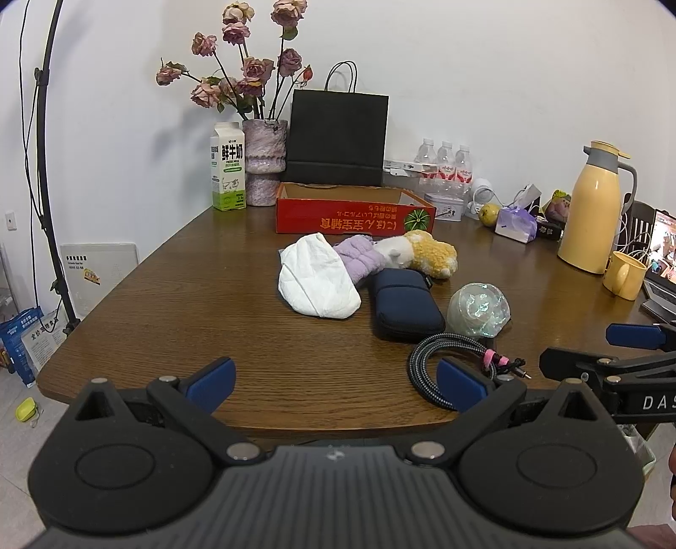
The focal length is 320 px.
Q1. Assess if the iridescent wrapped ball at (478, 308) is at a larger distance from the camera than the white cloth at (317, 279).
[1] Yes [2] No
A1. [2] No

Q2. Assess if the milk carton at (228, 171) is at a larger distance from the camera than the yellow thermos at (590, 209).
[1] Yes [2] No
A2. [1] Yes

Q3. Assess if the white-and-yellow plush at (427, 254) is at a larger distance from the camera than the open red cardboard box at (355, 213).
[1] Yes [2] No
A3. [2] No

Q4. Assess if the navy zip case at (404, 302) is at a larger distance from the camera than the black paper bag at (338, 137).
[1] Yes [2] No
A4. [2] No

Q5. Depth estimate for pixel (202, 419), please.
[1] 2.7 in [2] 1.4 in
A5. [1] 2.7 in

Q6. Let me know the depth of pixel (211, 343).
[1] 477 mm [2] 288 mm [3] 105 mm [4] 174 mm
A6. [2] 288 mm

